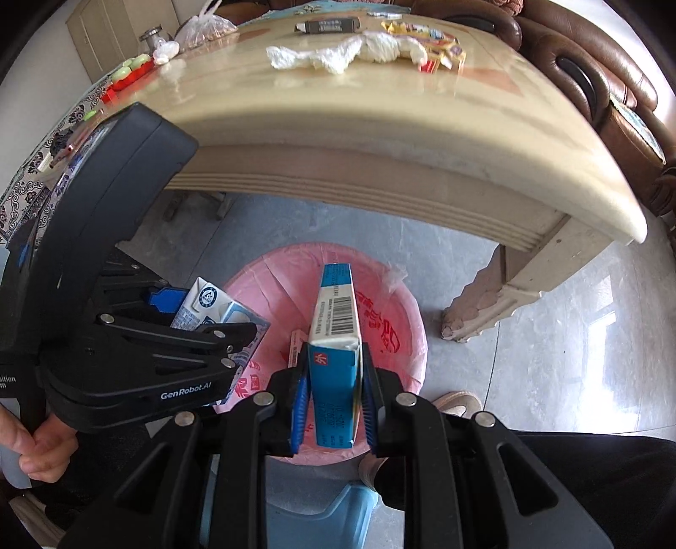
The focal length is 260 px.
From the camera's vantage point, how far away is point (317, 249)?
0.32m

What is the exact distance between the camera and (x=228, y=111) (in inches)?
5.98

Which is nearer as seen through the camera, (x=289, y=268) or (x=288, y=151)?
(x=288, y=151)

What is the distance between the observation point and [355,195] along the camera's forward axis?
0.23 m

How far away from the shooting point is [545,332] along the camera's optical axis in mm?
486

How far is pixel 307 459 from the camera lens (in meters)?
0.22

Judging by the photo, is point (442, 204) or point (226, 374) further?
point (442, 204)

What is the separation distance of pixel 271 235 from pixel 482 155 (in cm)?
60.8

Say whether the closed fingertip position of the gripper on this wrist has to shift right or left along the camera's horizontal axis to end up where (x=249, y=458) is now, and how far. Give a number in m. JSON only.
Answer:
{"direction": "left", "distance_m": 0.021}

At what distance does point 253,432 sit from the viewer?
5.9cm

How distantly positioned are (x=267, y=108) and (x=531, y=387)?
68.8 cm

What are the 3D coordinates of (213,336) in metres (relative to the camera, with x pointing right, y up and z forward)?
(-0.062, -0.026, 0.121)

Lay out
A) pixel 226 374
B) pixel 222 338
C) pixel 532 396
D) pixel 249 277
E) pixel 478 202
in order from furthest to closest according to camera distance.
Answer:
pixel 532 396 → pixel 249 277 → pixel 478 202 → pixel 222 338 → pixel 226 374

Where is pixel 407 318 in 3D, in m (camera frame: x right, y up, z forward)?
(0.080, -0.036, 0.278)

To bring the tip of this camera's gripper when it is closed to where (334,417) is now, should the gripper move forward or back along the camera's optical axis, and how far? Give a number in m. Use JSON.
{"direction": "back", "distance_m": 0.028}

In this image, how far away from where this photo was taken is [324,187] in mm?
226

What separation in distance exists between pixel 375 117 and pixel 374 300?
247 millimetres

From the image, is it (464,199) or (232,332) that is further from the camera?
(464,199)

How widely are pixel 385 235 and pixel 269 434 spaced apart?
2.029ft

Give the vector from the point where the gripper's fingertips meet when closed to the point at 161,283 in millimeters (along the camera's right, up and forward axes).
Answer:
(-120, 38, 20)

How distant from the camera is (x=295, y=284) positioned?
1.229ft

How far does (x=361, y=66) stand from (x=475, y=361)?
1.828ft

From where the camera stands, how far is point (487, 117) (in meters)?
0.13

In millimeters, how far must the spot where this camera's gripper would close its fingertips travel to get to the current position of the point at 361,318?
305

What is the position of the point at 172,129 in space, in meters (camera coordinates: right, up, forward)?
(-0.049, 0.047, 0.056)

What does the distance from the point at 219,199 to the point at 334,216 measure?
377 mm

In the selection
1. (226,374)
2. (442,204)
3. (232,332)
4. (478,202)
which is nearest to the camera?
(226,374)
